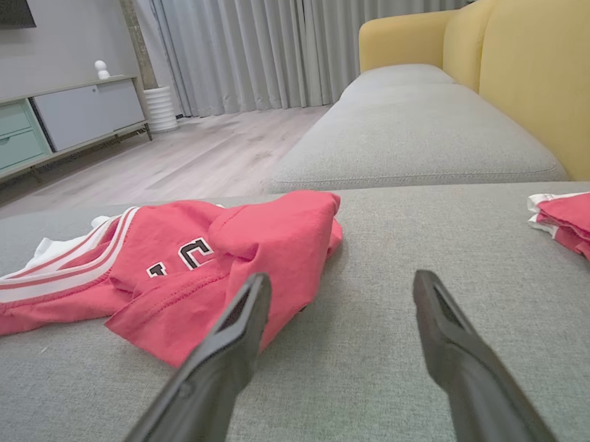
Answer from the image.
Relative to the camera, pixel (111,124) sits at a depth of 2.74 m.
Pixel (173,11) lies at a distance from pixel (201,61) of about 0.49 m.
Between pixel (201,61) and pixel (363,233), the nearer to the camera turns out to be pixel (363,233).
